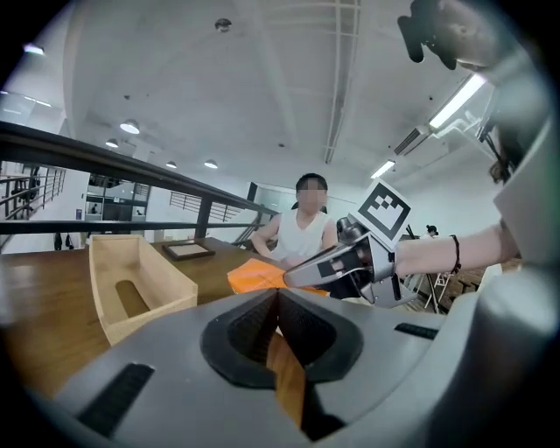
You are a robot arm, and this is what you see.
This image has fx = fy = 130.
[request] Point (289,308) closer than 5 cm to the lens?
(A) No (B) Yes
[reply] (A) No
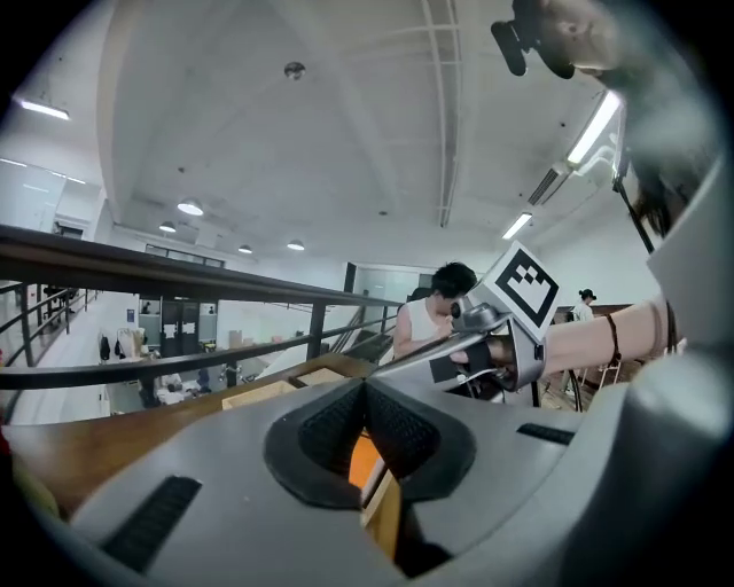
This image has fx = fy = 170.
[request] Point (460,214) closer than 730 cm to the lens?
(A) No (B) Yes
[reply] (B) Yes
